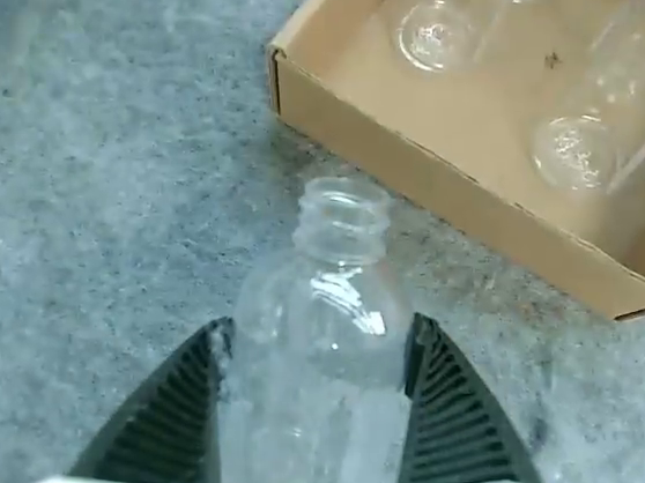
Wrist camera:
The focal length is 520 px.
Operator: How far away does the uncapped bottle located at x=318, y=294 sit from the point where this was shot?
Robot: 0.133 metres
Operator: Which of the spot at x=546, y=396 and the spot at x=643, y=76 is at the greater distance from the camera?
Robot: the spot at x=643, y=76
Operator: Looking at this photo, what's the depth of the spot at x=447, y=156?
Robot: 0.205 metres
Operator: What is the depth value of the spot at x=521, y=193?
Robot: 0.201 metres
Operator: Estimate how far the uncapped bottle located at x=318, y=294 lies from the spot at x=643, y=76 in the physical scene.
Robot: 0.185 metres
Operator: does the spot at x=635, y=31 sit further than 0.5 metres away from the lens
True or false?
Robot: false
